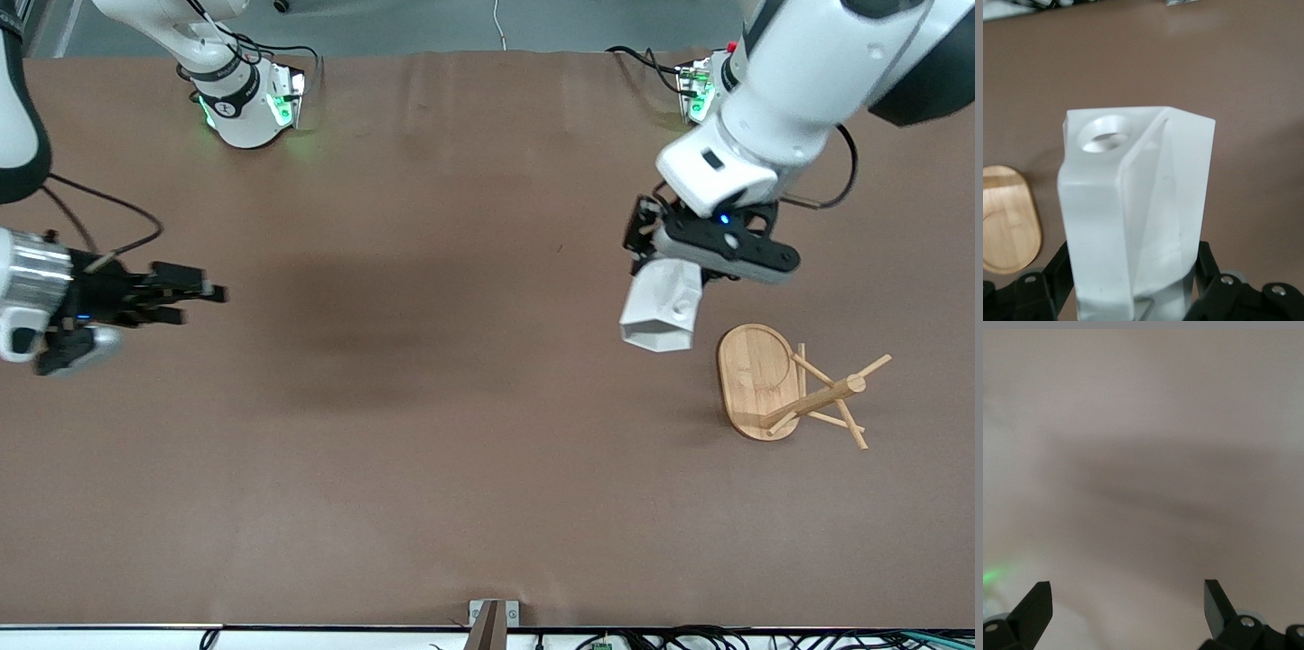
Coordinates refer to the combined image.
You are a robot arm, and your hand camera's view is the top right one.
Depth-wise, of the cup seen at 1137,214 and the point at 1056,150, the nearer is the cup seen at 1137,214.
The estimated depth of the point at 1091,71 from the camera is 22.0 inches.
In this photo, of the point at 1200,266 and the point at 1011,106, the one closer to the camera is the point at 1200,266.
